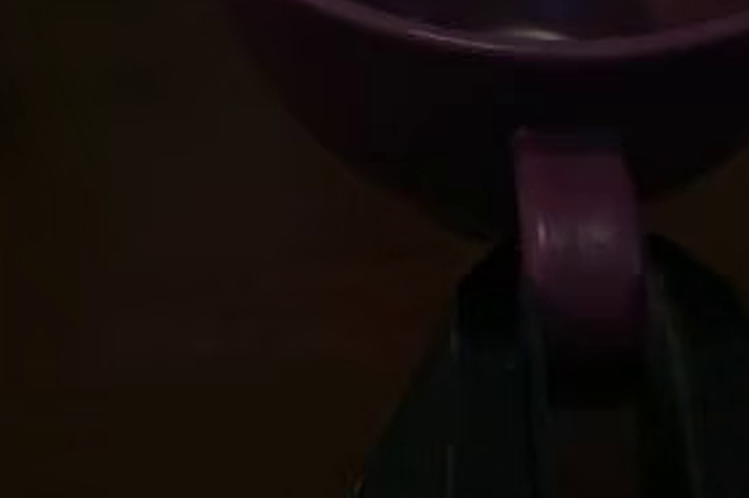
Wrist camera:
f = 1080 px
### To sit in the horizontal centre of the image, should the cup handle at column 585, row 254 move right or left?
left

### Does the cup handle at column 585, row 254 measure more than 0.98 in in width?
no

